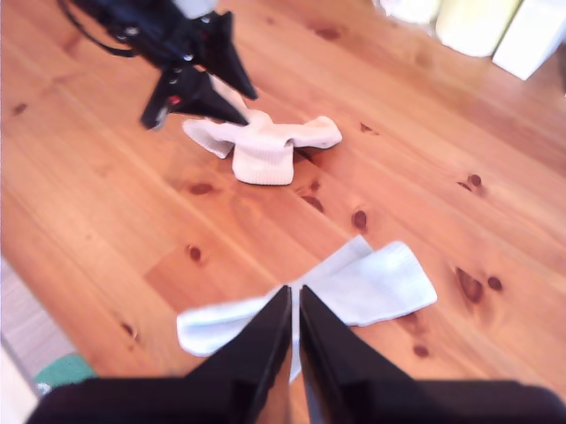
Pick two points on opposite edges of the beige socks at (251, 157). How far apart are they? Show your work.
Physical size ≈ 8.4 cm
Opposite edges: (243, 182), (267, 115)
Size in the image = sqrt((267 - 243)^2 + (182 - 115)^2) = 71 px
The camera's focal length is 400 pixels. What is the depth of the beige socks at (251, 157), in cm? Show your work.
Depth = focal length * physical size / size in the image = 400 * 8.4 / 71 = 47.3 cm
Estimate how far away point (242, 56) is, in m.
0.582
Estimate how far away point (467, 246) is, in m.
0.431
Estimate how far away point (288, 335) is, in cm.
11.0
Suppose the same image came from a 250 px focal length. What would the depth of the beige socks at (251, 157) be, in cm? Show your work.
Depth = focal length * physical size / size in the image = 250 * 8.4 / 71 = 29.6 cm
